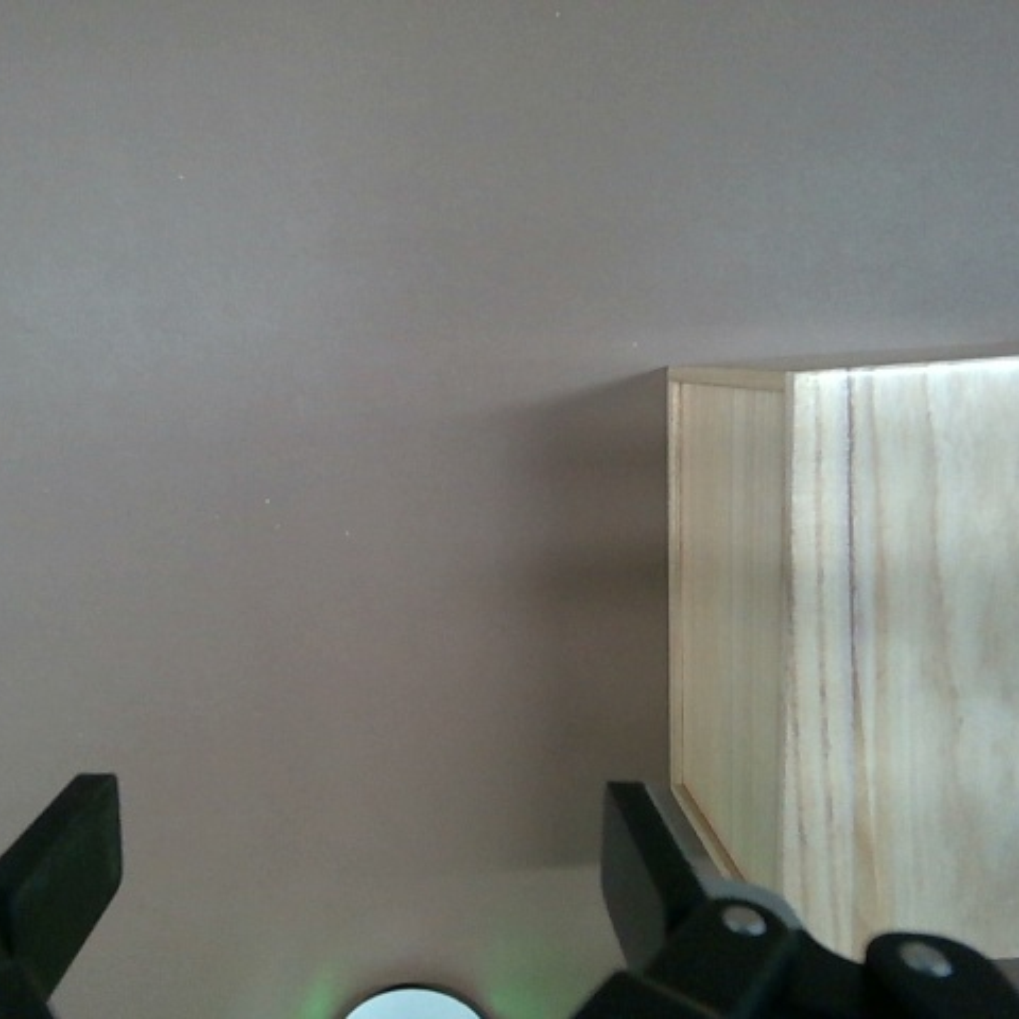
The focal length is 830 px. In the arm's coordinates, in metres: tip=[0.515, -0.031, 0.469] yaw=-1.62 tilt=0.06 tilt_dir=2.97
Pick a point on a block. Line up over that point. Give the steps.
Block: at (882, 519)
Going straight down, the gripper lands at: (406, 507)
Error right in the image ≈ 0.250 m
Error up in the image ≈ 0.017 m
Image right, in the arm's axes = (cos(yaw), sin(yaw)) = (cos(-1.62), sin(-1.62)) = (-0.049, -0.999)
Image up, in the arm's axes = (-sin(yaw), cos(yaw)) = (0.999, -0.049)
Move = error right × image right + error up × image up = 0.250 × (-0.049, -0.999) + 0.017 × (0.999, -0.049) = (0.005, -0.251) m
Target = tip + move = (0.515, -0.031) + (0.005, -0.251) = (0.520, -0.282) m
Length of the move = √(0.005² + (-0.251)²) = 0.251 m
Lined up already (within 0.02 m)? 0.251 ≥ 0.02, so no
